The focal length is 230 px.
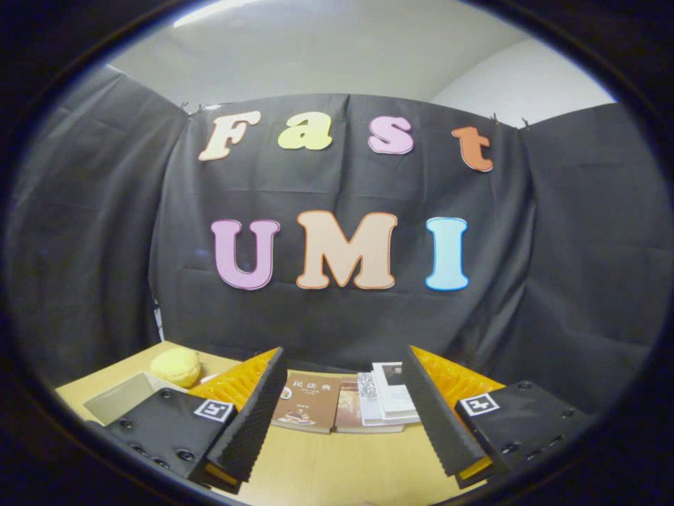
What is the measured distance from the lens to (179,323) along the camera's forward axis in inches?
33.22

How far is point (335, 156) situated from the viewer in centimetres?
83.8

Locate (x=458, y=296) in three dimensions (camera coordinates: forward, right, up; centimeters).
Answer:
(75.6, 45.1, -18.4)

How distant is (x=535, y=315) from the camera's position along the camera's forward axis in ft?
1.932

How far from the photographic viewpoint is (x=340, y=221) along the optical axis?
83.7 centimetres

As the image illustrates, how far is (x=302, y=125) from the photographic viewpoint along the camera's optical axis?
0.878 m

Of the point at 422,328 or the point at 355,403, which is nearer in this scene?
the point at 355,403

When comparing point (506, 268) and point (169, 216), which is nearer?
point (506, 268)

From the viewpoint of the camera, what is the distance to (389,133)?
82.2cm

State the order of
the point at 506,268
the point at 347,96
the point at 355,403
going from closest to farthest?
the point at 355,403, the point at 506,268, the point at 347,96

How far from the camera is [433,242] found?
787 millimetres

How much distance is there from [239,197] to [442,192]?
2.668 feet

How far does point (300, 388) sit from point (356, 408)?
179mm

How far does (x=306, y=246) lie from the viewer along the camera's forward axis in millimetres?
846

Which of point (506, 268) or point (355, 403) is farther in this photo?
point (506, 268)

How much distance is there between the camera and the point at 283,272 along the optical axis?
2.785 ft

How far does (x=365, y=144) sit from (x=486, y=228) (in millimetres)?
612

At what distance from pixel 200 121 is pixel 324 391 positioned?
1.547 metres

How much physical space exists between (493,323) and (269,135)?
1331 millimetres

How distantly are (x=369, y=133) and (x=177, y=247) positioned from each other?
100.7cm

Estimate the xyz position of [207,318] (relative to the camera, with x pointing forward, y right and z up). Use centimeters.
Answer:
(84.2, -56.1, -31.6)

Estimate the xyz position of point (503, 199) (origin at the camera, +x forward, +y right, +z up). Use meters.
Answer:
(0.741, 0.675, 0.263)

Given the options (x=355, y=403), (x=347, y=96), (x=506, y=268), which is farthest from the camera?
(x=347, y=96)
